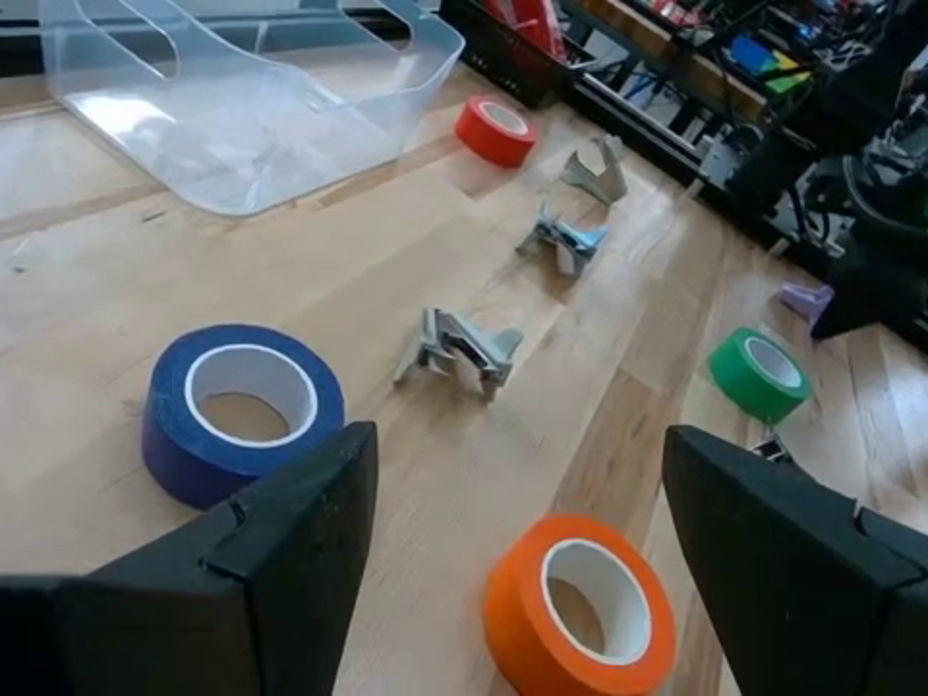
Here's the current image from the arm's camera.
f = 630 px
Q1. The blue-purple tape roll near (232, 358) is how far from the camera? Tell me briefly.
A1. Maybe 21.8 cm.

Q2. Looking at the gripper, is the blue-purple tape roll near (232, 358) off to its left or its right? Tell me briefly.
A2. Left, judging by the image.

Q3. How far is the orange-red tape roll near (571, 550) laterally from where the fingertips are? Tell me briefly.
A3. Approximately 2.8 cm right.

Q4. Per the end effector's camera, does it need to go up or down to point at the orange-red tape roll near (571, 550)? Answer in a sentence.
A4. I'd say down.

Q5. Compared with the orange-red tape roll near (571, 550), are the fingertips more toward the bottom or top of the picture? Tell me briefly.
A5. The fingertips are nearer the top of the picture than the orange-red tape roll near (571, 550).

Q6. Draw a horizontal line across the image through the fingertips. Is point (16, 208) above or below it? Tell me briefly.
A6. Point (16, 208) appears above the fingertips in the image.

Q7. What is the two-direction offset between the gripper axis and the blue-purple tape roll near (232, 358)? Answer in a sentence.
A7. Move the gripper 9.2 cm left and 2.1 cm down.

